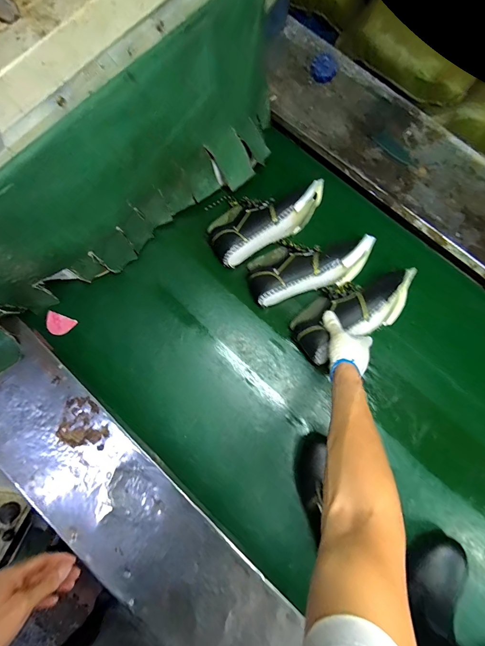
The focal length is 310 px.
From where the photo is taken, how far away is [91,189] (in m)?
0.560

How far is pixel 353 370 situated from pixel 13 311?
2.261ft

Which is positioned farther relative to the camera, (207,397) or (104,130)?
(207,397)

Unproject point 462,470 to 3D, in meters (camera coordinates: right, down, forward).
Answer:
(0.480, 0.323, 0.673)

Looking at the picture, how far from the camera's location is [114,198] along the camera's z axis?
607 millimetres

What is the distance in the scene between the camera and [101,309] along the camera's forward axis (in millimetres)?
767

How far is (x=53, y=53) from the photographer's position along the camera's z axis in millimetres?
402

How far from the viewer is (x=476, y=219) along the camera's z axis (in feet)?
2.327

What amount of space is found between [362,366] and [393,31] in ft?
4.555

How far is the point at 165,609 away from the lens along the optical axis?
58.6cm

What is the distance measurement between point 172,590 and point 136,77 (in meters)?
0.918

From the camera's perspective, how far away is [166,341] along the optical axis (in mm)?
736

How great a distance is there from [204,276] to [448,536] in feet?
2.469

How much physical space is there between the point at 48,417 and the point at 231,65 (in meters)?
0.803

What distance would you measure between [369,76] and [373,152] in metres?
0.205

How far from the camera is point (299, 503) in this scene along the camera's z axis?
621mm

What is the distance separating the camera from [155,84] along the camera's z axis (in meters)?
0.523

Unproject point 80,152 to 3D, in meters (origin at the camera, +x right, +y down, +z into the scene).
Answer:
(-0.268, -0.282, 0.509)

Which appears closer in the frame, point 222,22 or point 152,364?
point 222,22

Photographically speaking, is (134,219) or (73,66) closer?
(73,66)

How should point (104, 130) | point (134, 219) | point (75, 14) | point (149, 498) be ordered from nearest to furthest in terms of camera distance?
point (75, 14) → point (104, 130) → point (149, 498) → point (134, 219)

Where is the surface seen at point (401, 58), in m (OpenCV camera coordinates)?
(0.632, -1.053, 1.226)

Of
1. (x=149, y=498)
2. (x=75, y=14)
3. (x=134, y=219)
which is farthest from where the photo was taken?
(x=134, y=219)
